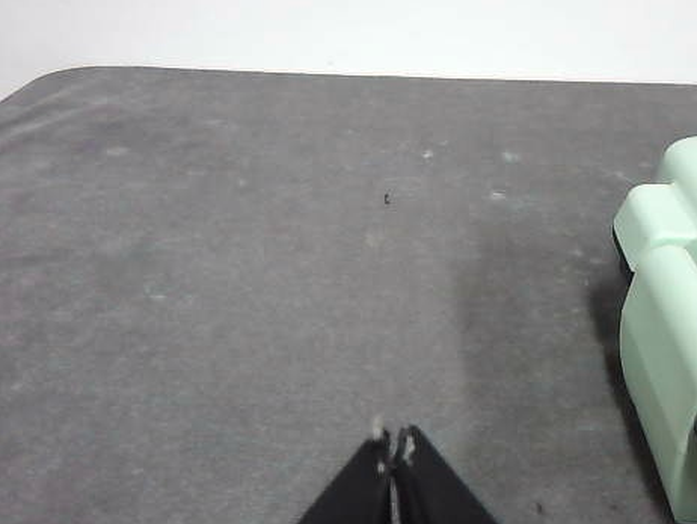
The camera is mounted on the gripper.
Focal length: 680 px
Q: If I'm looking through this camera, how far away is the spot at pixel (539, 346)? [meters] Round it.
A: I'd say 0.32m.
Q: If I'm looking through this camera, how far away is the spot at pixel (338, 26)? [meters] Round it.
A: I'd say 0.67m.
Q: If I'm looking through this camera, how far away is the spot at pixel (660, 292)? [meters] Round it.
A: I'd say 0.24m.
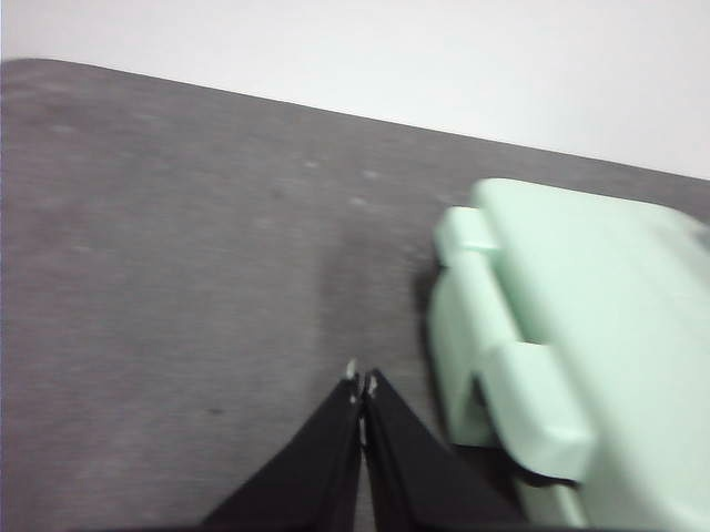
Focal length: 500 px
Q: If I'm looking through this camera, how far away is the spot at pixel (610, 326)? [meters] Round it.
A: I'd say 0.22m.
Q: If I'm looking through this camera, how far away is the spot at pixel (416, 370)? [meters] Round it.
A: I'd say 0.30m.
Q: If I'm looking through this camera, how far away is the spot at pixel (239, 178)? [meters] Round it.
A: I'd say 0.46m.
